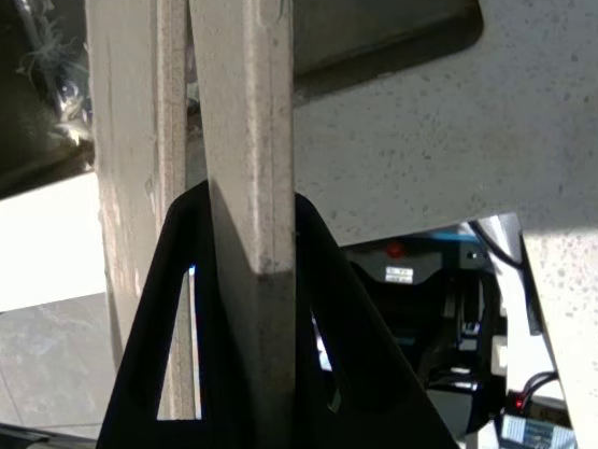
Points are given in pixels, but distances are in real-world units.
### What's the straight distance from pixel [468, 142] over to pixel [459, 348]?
0.861 metres

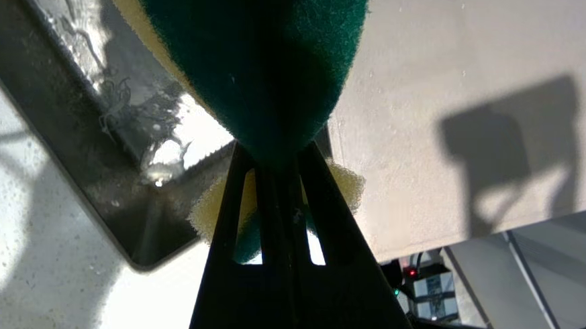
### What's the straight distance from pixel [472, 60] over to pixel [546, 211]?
0.160 metres

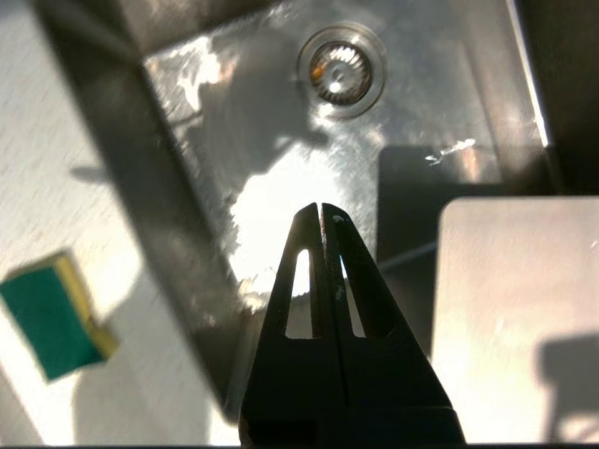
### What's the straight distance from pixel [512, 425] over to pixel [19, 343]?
0.450 metres

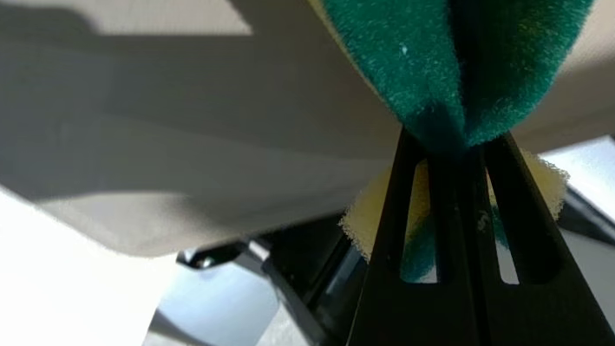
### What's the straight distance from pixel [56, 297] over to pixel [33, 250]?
0.028 metres

